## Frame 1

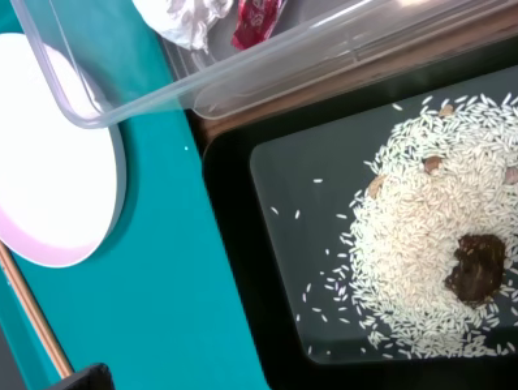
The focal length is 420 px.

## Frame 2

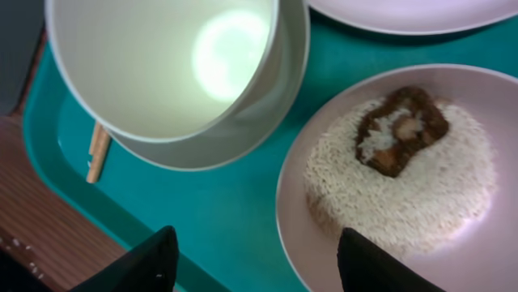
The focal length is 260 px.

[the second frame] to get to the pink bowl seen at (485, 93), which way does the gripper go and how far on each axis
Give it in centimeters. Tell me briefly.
That's 10.1 centimeters right, 4.4 centimeters up and 4.2 centimeters forward.
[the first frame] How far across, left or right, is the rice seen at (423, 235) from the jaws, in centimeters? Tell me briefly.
Probably 6.6 centimeters right.
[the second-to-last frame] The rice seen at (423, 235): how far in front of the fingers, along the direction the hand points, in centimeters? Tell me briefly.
16.6 centimeters or so.
